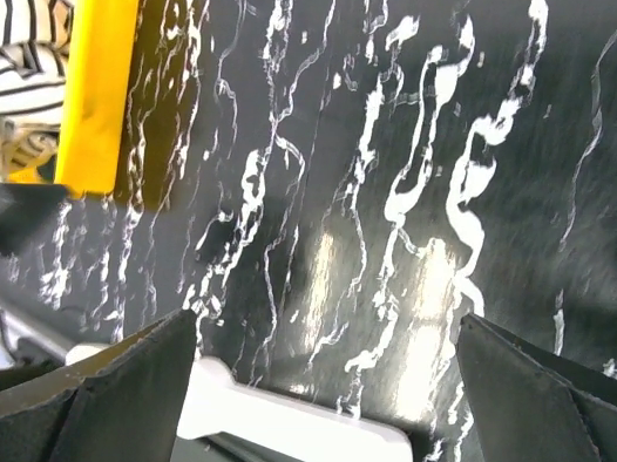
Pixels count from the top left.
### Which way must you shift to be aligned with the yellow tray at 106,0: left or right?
left

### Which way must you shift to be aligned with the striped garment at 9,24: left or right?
left

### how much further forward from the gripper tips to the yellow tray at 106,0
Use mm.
375 millimeters

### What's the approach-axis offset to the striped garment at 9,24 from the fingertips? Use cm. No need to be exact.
33 centimeters

